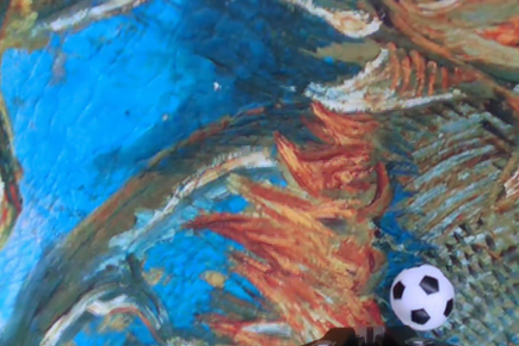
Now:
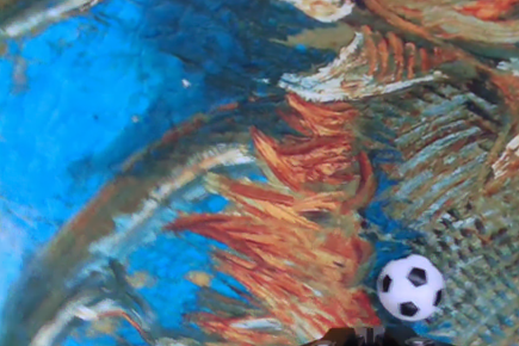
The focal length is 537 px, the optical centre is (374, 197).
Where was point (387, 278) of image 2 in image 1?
[399, 285]
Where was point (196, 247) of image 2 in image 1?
[213, 247]
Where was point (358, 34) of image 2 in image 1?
[383, 50]
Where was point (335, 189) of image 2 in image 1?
[352, 196]
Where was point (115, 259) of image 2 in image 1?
[132, 254]
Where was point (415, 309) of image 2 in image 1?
[427, 317]
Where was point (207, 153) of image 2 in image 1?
[231, 154]
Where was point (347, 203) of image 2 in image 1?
[363, 211]
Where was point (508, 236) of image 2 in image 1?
[518, 254]
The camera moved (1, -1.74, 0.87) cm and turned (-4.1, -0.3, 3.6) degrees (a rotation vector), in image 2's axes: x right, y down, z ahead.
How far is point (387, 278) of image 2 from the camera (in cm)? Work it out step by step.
Match in image 1: (399, 285)
Lens distortion: small
Without the rotation = (399, 285) rotated by (4.1, 0.3, -3.6) degrees = (406, 244)
Disparity in y = 244 - 278 = -34 px
Pixels from centre = 244 - 197 = 47 px
Depth = (focal length * move down - pixels from centre * move ahead) / disparity = (537 * (-1.74) - 47 * 0.87) / (-34) = (-934.38 - 40.89) / (-34) = -975.27 / (-34) = 28.7 cm
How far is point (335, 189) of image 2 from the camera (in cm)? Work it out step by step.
Match in image 1: (352, 196)
Lens distortion: small
Without the rotation = (352, 196) rotated by (4.1, 0.3, -3.6) degrees = (354, 159)
Disparity in y = 159 - 189 = -30 px
Pixels from centre = 159 - 197 = -38 px
Depth = (focal length * move down - pixels from centre * move ahead) / disparity = (537 * (-1.74) - (-38) * 0.87) / (-30) = (-934.38 - (-33.06)) / (-30) = -901.32 / (-30) = 30.0 cm
